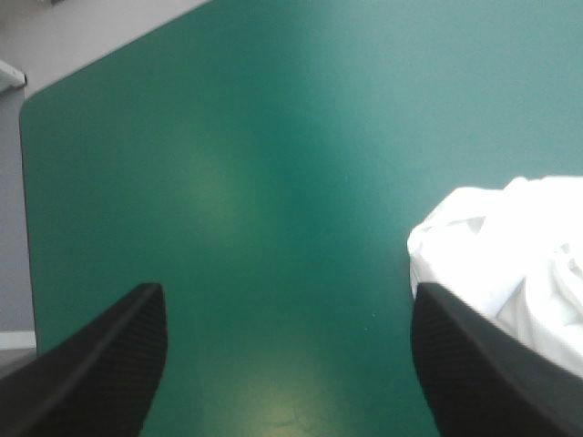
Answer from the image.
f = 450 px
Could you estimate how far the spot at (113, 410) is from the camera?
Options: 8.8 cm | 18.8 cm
8.8 cm
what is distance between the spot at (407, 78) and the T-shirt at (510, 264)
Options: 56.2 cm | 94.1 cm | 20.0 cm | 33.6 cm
20.0 cm
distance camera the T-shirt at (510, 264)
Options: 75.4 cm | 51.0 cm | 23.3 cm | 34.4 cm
34.4 cm
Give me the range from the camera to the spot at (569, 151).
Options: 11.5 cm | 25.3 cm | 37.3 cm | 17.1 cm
37.3 cm
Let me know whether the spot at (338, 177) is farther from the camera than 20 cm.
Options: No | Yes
Yes
